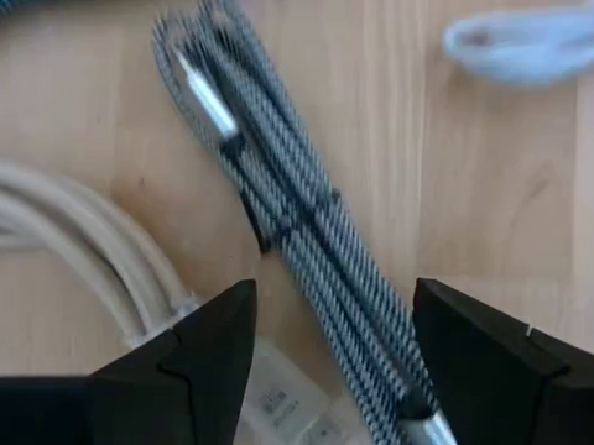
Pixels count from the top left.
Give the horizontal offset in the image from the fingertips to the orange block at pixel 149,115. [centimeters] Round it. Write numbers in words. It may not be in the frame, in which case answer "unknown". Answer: unknown
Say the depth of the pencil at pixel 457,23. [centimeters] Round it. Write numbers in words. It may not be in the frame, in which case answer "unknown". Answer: unknown
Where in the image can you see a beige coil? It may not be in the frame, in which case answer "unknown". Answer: 32,235
